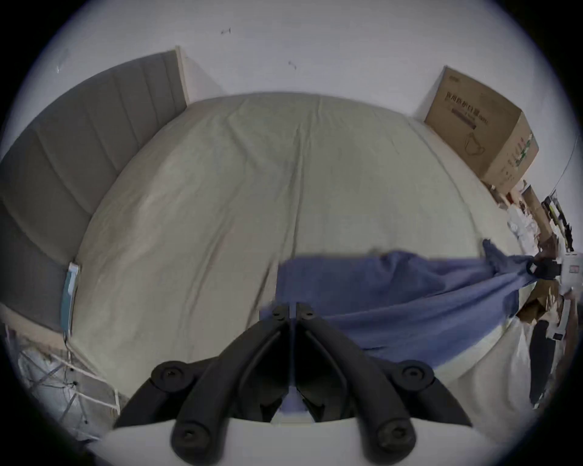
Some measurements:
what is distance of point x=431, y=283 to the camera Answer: 19.8 cm
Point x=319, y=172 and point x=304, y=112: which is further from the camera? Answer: point x=304, y=112
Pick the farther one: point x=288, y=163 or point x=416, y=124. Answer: point x=416, y=124
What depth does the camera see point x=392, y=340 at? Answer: 16.2 cm
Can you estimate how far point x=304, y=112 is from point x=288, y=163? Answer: 34.5 cm
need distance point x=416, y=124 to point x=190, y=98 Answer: 127.4 cm
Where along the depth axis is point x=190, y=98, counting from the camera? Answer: 65.9 cm
